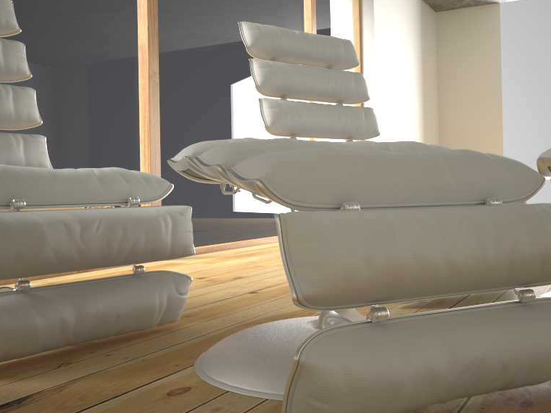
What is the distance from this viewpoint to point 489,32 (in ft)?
23.6

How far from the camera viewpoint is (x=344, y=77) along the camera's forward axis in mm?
2508

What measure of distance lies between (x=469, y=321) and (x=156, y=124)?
102 inches

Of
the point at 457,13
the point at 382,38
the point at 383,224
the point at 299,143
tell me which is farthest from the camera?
the point at 457,13

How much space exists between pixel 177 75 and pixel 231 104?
53 cm

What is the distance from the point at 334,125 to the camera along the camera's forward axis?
94.8 inches

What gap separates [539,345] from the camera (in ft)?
3.12

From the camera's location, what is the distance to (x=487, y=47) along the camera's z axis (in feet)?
23.7

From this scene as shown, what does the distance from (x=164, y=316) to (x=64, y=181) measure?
0.39 metres

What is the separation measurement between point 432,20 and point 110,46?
5239 millimetres

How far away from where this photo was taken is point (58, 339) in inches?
51.6

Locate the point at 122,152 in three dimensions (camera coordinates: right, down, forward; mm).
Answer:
(-730, -259, 3098)

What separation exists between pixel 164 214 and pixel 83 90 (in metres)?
1.61

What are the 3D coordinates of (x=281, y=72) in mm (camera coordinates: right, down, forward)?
(23, -487, 2328)

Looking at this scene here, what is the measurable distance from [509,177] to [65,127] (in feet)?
7.11

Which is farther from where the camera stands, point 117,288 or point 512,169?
point 117,288

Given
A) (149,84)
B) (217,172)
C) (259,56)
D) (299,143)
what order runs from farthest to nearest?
(149,84) > (259,56) > (299,143) > (217,172)

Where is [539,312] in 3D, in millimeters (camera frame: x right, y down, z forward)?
(414, 166, 993)

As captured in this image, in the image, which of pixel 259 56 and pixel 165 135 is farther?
pixel 165 135

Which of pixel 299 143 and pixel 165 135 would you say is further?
pixel 165 135

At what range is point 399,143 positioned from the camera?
123 cm

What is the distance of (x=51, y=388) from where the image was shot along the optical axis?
1129mm

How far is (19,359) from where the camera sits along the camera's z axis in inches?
52.8
